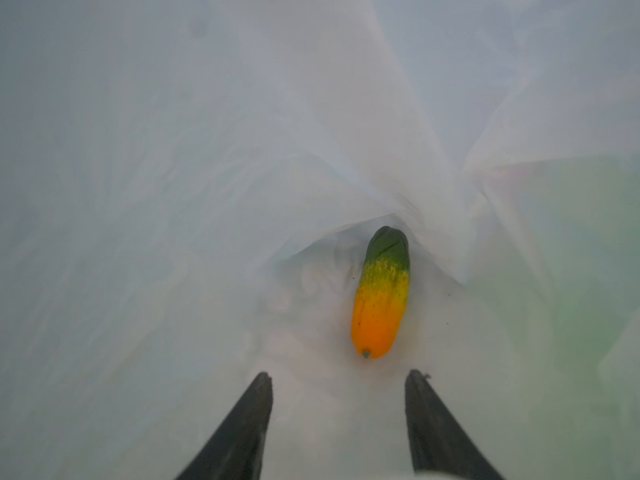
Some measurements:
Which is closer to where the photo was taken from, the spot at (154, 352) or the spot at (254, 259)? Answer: the spot at (154, 352)
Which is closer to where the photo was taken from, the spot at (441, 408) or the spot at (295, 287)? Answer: the spot at (441, 408)
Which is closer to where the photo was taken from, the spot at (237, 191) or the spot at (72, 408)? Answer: the spot at (72, 408)
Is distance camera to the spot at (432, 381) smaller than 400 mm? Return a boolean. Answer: true
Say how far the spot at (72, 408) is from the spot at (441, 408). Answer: 273 mm
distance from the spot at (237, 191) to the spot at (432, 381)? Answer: 291 mm
